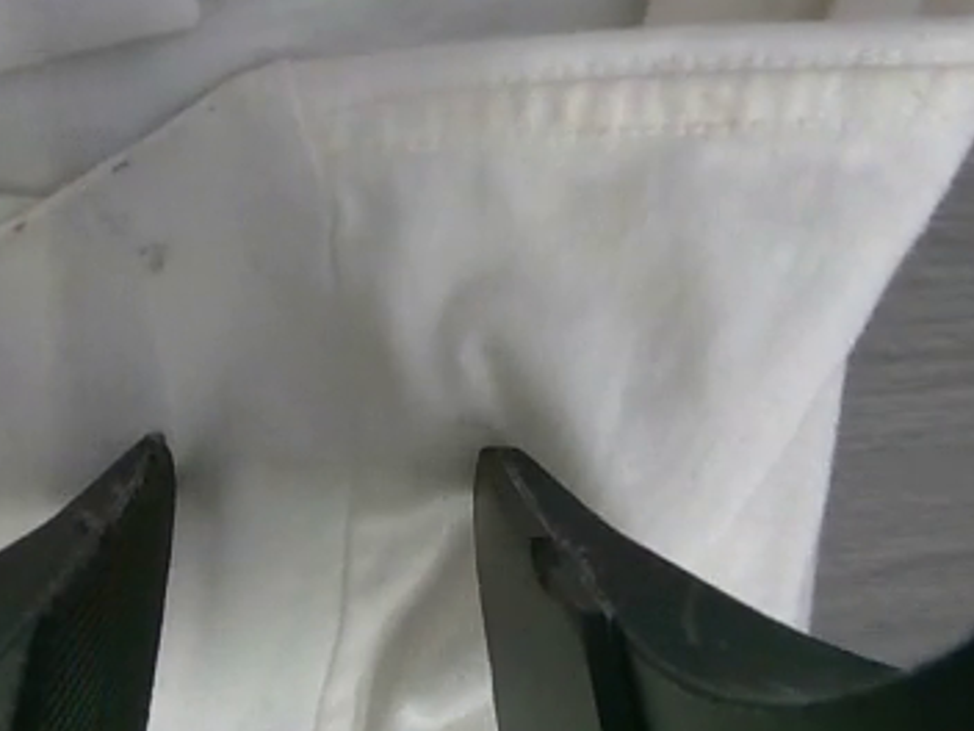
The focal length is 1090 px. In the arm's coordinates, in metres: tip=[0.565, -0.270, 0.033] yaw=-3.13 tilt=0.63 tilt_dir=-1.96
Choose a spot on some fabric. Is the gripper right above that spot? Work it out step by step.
Fabric: pixel (554, 131)
Spot straight below the gripper: (325, 447)
Gap right in the image ~ 0.027 m
Gap up in the image ~ 0.044 m
Image right, in the arm's axes = (cos(yaw), sin(yaw)) = (cos(-3.13), sin(-3.13)) = (-1.000, -0.012)
Image up, in the arm's axes = (-sin(yaw), cos(yaw)) = (0.012, -1.000)
Move = gap right * image right + gap up * image up = 0.027 * (-1.000, -0.012) + 0.044 * (0.012, -1.000) = (-0.026, -0.044) m
Target = tip + move = (0.565, -0.270) + (-0.026, -0.044) = (0.539, -0.314) m
Distance to move = sqrt((-0.026)**2 + (-0.044)**2) = 0.051 m
Lined up (within 0.02 m)? 0.051 >= 0.02, so no
